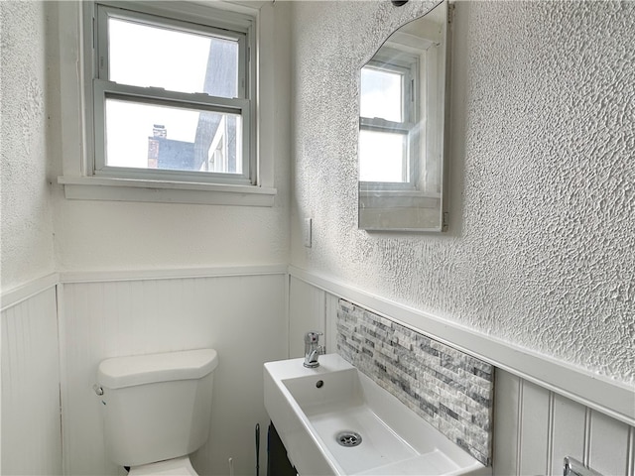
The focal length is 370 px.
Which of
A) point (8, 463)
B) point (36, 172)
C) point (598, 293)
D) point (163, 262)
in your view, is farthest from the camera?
point (163, 262)

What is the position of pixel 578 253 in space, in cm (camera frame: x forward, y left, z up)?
(55, -39, -2)

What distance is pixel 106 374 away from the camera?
52.4 inches

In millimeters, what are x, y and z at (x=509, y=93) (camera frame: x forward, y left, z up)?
(656, -344, 258)

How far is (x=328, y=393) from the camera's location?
1138 millimetres

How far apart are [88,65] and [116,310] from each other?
98 centimetres

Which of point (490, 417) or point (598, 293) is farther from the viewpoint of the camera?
point (490, 417)

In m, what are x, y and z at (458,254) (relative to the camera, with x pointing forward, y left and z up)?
(0.77, -0.30, -0.03)

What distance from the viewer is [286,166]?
1.72 meters

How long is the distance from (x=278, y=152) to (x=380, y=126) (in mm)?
766

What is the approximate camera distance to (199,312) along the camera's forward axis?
1587 millimetres

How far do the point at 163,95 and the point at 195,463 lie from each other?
1.58 metres

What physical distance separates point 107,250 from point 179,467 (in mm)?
875

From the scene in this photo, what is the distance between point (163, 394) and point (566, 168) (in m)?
1.43

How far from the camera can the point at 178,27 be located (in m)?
1.58

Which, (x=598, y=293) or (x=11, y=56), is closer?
(x=598, y=293)

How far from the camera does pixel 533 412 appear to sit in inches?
24.6

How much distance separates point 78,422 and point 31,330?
1.69 feet

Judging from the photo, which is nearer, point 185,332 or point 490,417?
point 490,417

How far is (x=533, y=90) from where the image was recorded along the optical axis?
0.62 m

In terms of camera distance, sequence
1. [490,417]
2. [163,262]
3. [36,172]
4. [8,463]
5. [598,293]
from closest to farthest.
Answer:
1. [598,293]
2. [490,417]
3. [8,463]
4. [36,172]
5. [163,262]

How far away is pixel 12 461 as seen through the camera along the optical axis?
1.00 m

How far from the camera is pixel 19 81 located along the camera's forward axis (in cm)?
110
